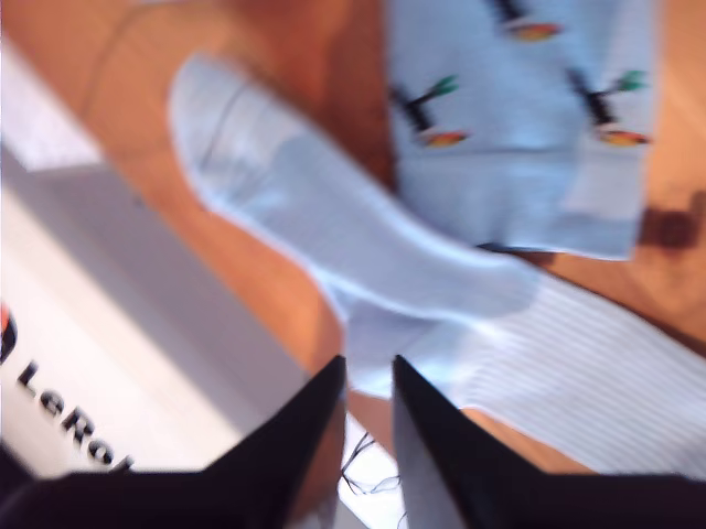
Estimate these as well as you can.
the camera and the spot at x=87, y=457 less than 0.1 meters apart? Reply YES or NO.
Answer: NO
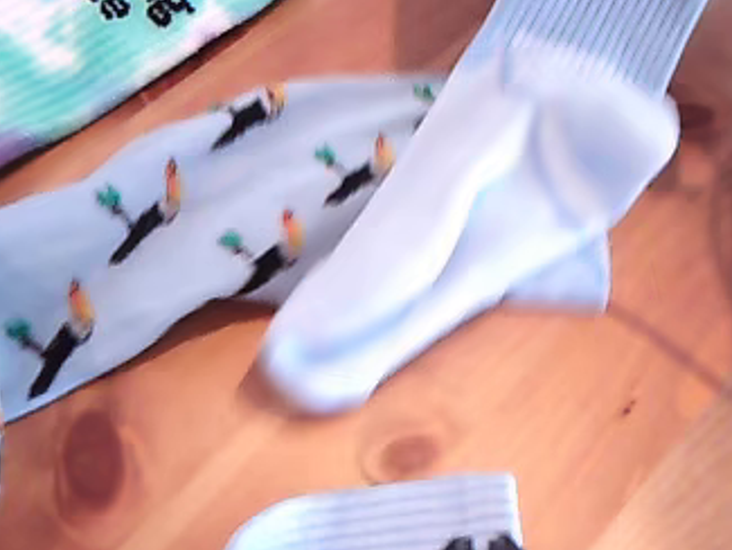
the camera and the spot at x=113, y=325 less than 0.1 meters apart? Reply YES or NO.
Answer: NO
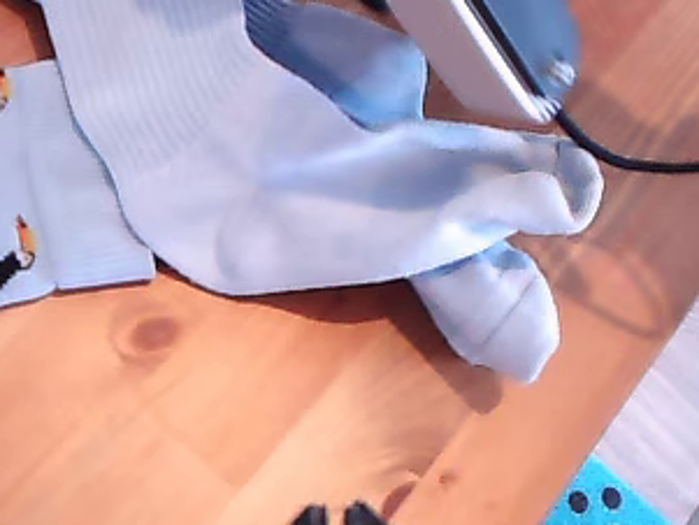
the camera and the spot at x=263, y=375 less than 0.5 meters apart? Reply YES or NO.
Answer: YES
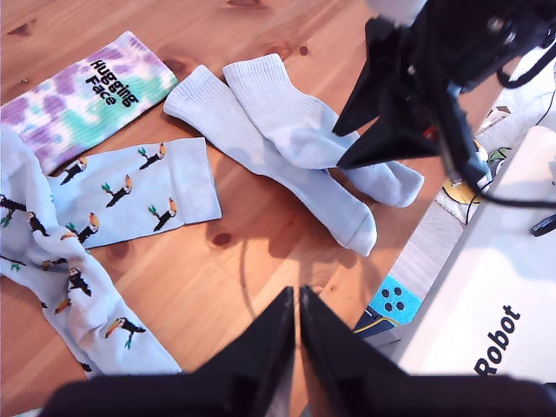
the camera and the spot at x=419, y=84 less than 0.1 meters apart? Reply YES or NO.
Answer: NO
